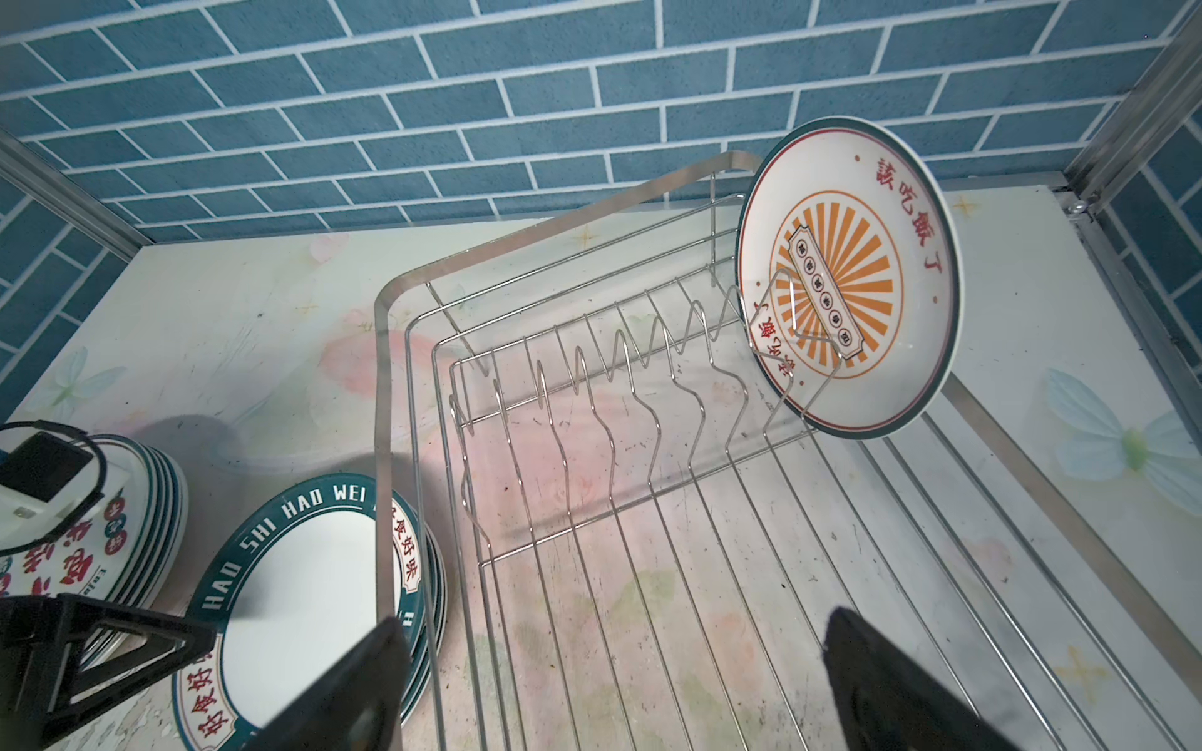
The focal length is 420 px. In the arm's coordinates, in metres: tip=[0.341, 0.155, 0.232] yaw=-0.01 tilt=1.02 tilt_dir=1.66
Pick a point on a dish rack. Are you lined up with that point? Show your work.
Dish rack: at (661, 530)
Where the gripper would land, going straight down: (662, 655)
Offset right in the picture: about 0.005 m
Offset up in the picture: about 0.076 m
Picture right, in the arm's axes = (cos(yaw), sin(yaw)) = (cos(-0.01), sin(-0.01)) = (1.000, -0.010)
Picture up, in the arm's axes = (-sin(yaw), cos(yaw)) = (0.010, 1.000)
Move = offset right * picture right + offset up * picture up = 0.005 * (1.000, -0.010) + 0.076 * (0.010, 1.000) = (0.006, 0.076) m
Target = tip + move = (0.341, 0.155) + (0.006, 0.076) = (0.347, 0.231) m
Length of the move = sqrt(0.006^2 + 0.076^2) = 0.076 m
Lined up (within 0.02 m)? 0.076 >= 0.02, so no
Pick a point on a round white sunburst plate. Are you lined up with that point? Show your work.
Round white sunburst plate: at (845, 181)
Where the gripper would land, going straight down: (662, 655)
Offset right in the picture: about 0.125 m
Offset up in the picture: about 0.208 m
Picture right, in the arm's axes = (cos(yaw), sin(yaw)) = (cos(-0.01), sin(-0.01)) = (1.000, -0.010)
Picture up, in the arm's axes = (-sin(yaw), cos(yaw)) = (0.010, 1.000)
Move = offset right * picture right + offset up * picture up = 0.125 * (1.000, -0.010) + 0.208 * (0.010, 1.000) = (0.127, 0.207) m
Target = tip + move = (0.341, 0.155) + (0.127, 0.207) = (0.468, 0.362) m
Length of the move = sqrt(0.127^2 + 0.207^2) = 0.243 m
Lined up (within 0.02 m)? 0.243 >= 0.02, so no
